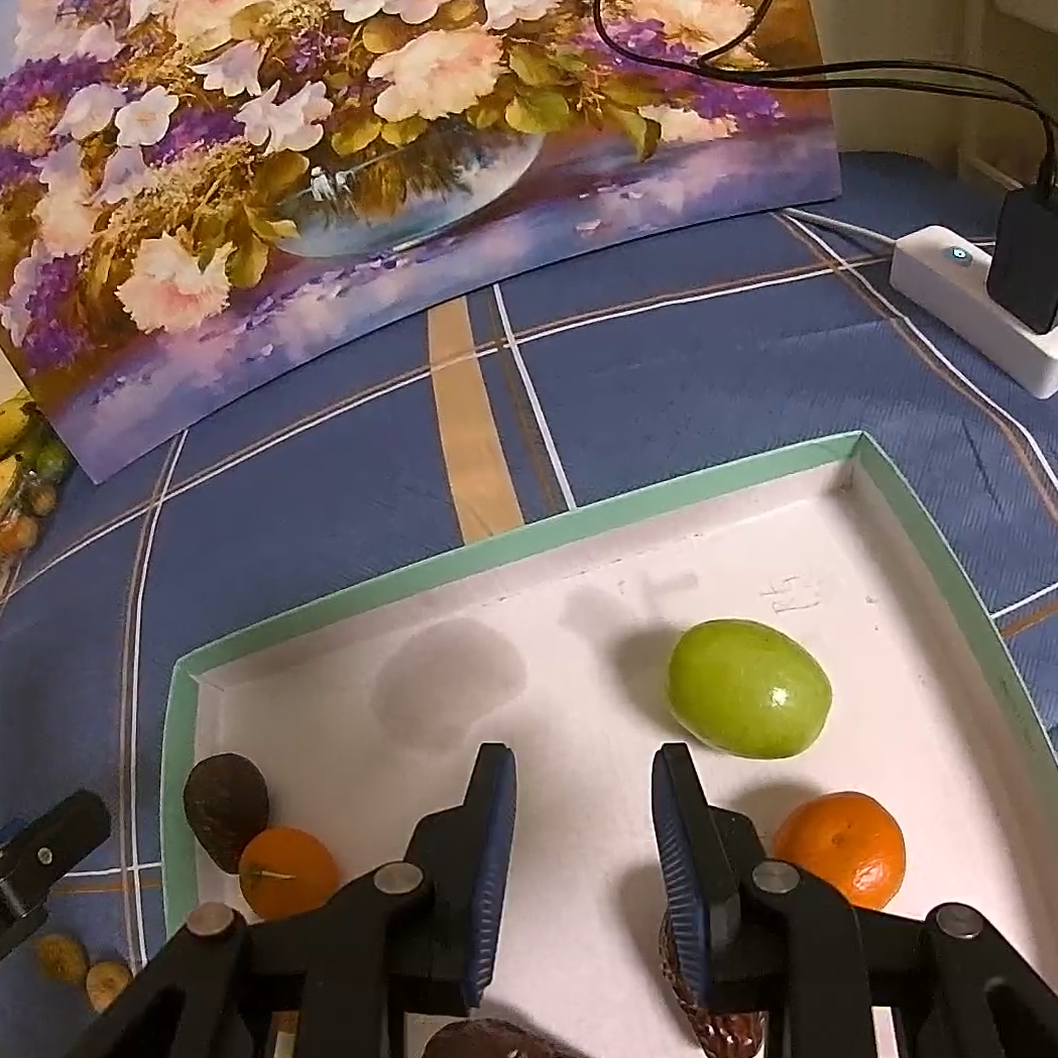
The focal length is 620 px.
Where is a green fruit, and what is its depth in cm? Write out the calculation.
Position in the image: (743, 686)
Edge pixels: (727, 750), (768, 626)
Apparent size = sqrt((768 - 727)^2 + (750 - 626)^2) = 131 px
Real size: about 3.7 cm
Distance from the camera = focal length * real size / apparent size = 620 * 3.7 / 131 = 17.5 cm
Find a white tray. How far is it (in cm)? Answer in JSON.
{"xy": [363, 700], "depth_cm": 22.5}
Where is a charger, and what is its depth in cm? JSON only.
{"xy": [1046, 249], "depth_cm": 17.8}
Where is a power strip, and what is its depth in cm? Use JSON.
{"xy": [940, 271], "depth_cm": 24.7}
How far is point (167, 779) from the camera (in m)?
0.196
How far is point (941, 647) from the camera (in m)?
0.185
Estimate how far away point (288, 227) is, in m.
0.288
